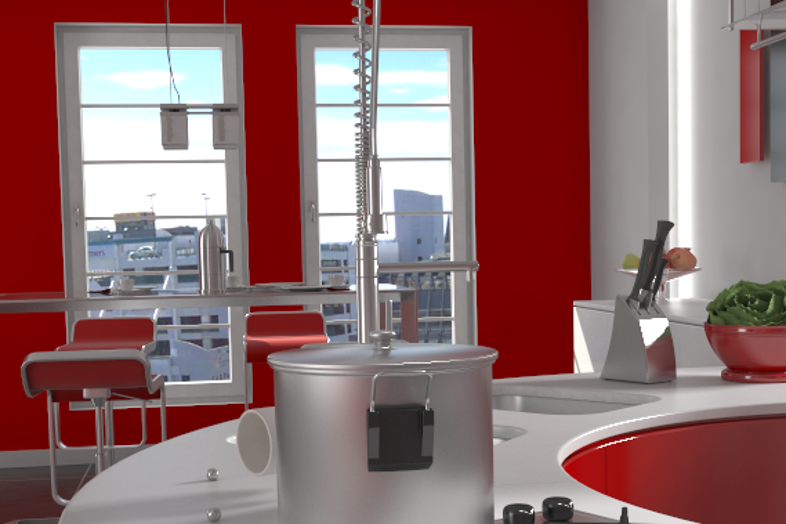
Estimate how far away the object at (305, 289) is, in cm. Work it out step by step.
Edge pixels: (273, 288), (337, 288)
Real size ~ 24.4 cm
Apparent size = 337 - 273 = 64 px
Focal length ~ 1230 px
Distance from the camera = focal length * real size / apparent size = 1230 * 24.4 / 64 = 468.9 cm
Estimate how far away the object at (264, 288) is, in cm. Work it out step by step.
Edge pixels: (237, 288), (291, 286)
Real size ~ 21.9 cm
Apparent size = sqrt((291 - 237)**2 + (288 - 286)**2) = 54 px
Distance from the camera = focal length * real size / apparent size = 1230 * 21.9 / 54 = 498.8 cm
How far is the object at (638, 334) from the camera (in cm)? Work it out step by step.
Edge pixels: (622, 295), (622, 381)
Real size ~ 17.8 cm
Apparent size = 381 - 295 = 86 px
Distance from the camera = focal length * real size / apparent size = 1230 * 17.8 / 86 = 254.6 cm
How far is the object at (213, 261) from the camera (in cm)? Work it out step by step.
Edge pixels: (212, 219), (212, 294)
Real size ~ 30.1 cm
Apparent size = 294 - 219 = 75 px
Distance from the camera = focal length * real size / apparent size = 1230 * 30.1 / 75 = 493.6 cm
